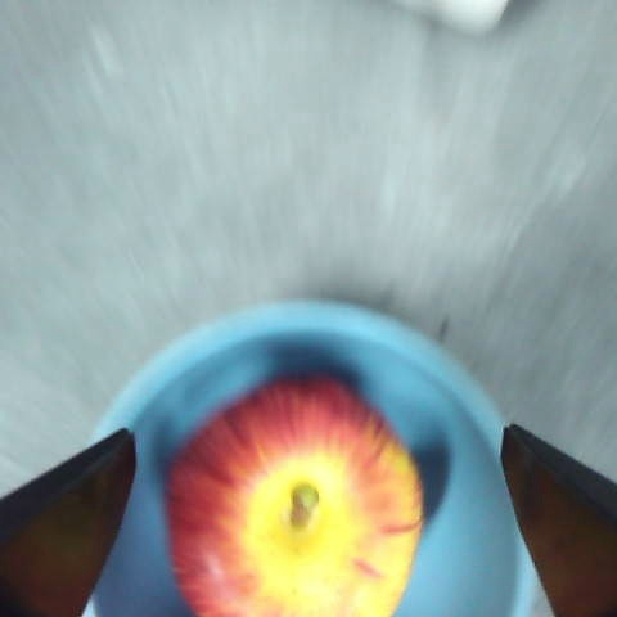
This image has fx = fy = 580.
In the camera on the hand, the bowl at <463, 450> is how much up or down from the gripper center line?
[A] up 31 mm [B] down 31 mm
Answer: [B] down 31 mm
What is the fingertip distance to the apple at <298, 516>?
Answer: 30 mm
What direction, left or right, puts the gripper in line with the bowl at <463, 450>?
[A] right [B] left
Answer: [A] right
If the hand keeps moving straight where it points, how far until the fingertips are level with the bowl at <463, 450>?
[A] 27 mm [B] 42 mm
Answer: [B] 42 mm
